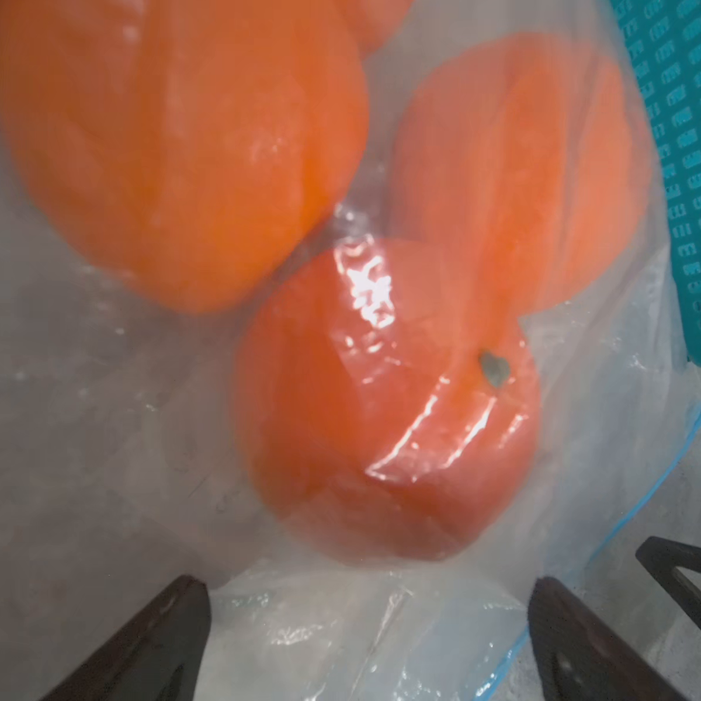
If the robot grabbed at the view's centre and missed the free orange at (183, 115), on which side of the free orange at (183, 115) did that attempt land, right or left?
Right.
To move the free orange at (183, 115) toward the frame edge it is already nearest, should the wrist yaw left or right?
Right.
